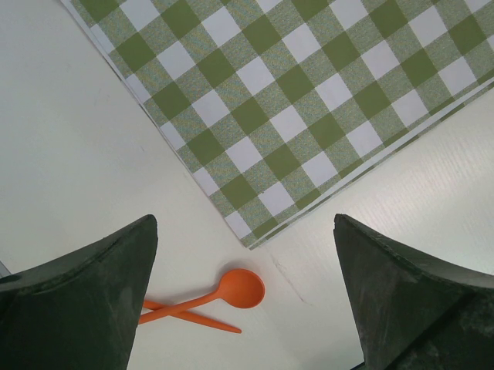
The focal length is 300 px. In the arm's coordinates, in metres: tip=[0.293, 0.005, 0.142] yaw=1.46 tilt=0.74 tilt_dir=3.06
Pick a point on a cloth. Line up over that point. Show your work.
Cloth: at (280, 99)
Spot straight below the gripper: (250, 186)
Gap right in the image ≈ 0.028 m
Gap up in the image ≈ 0.078 m
Image right, in the arm's axes = (cos(yaw), sin(yaw)) = (cos(1.46), sin(1.46)) = (0.111, 0.994)
Image up, in the arm's axes = (-sin(yaw), cos(yaw)) = (-0.994, 0.111)
Move = gap right · image right + gap up · image up = 0.028 · (0.111, 0.994) + 0.078 · (-0.994, 0.111) = (-0.074, 0.036) m
New position = tip + move = (0.293, 0.005) + (-0.074, 0.036) = (0.219, 0.041) m
Length of the move = √((-0.074)² + 0.036²) = 0.082 m
Lined up before the move (within 0.02 m)? 0.082 ≥ 0.02, so no
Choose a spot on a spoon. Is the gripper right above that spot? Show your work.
Spoon: at (241, 288)
Spot straight below the gripper: (250, 186)
Gap right in the image ≈ -0.009 m
Gap up in the image ≈ -0.098 m
Image right, in the arm's axes = (cos(yaw), sin(yaw)) = (cos(1.46), sin(1.46)) = (0.111, 0.994)
Image up, in the arm's axes = (-sin(yaw), cos(yaw)) = (-0.994, 0.111)
Move = gap right · image right + gap up · image up = -0.009 · (0.111, 0.994) + (-0.098) · (-0.994, 0.111) = (0.096, -0.020) m
New position = tip + move = (0.293, 0.005) + (0.096, -0.020) = (0.389, -0.015) m
Length of the move = √(0.096² + (-0.020)²) = 0.098 m
Lined up (within 0.02 m)? 0.098 ≥ 0.02, so no
